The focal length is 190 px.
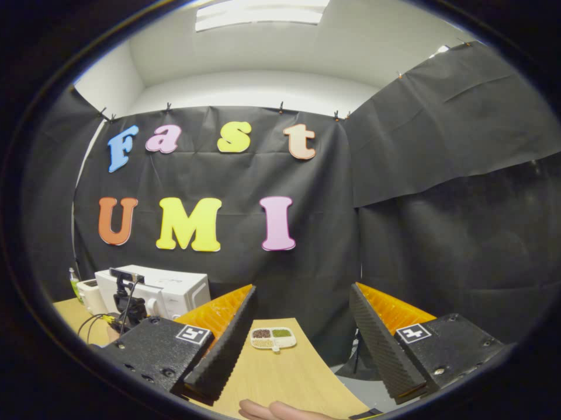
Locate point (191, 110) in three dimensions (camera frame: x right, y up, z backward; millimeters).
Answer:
(-579, 716, -945)

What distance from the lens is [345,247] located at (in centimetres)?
102.6

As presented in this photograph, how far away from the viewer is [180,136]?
0.92 metres

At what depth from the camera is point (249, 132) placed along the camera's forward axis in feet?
3.47

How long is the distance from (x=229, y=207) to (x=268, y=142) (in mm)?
506

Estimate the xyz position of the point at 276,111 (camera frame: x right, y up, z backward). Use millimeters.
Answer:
(-45, 776, -1135)

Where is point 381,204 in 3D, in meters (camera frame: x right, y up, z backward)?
(0.562, 0.038, -0.942)

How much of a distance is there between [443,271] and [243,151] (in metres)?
1.23

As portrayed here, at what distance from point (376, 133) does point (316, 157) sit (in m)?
0.42

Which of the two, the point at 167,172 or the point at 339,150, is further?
the point at 339,150

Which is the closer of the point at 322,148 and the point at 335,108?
the point at 322,148

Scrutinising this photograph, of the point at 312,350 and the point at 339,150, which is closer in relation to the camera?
the point at 312,350

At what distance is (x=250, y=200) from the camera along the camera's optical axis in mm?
970

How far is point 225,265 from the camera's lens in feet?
2.86

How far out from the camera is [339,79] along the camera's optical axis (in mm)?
1600

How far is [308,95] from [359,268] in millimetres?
1655

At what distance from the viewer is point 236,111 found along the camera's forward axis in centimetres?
103.4

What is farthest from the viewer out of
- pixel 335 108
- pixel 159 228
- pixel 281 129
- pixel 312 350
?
pixel 335 108

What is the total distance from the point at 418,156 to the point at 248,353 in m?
1.14

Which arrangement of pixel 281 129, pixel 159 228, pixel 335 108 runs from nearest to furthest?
pixel 159 228, pixel 281 129, pixel 335 108

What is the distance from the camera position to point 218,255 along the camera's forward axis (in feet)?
2.88

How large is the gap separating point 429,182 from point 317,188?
2.067ft

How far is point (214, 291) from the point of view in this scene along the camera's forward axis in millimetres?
829
